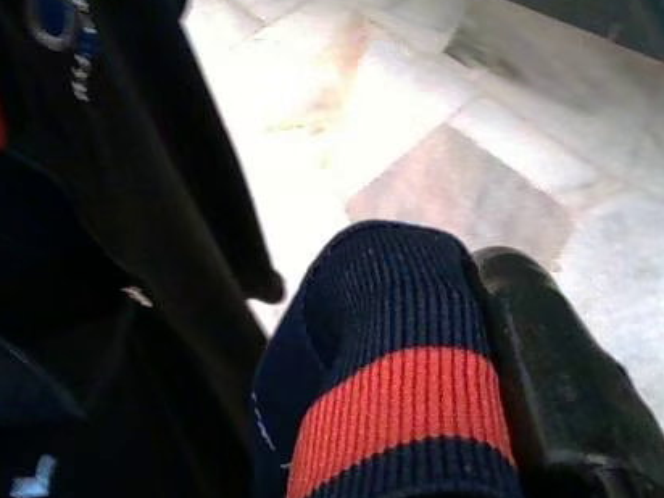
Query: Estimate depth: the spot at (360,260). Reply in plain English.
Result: Maybe 7.4 cm.
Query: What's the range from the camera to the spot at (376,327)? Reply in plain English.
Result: 6.3 cm.
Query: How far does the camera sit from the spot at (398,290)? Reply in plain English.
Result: Maybe 6.7 cm.
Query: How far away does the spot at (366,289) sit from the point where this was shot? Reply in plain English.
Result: Depth: 6.9 cm.
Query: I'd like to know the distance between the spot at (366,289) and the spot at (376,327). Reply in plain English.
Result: roughly 0.7 cm
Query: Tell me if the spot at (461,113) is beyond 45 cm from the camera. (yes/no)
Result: yes
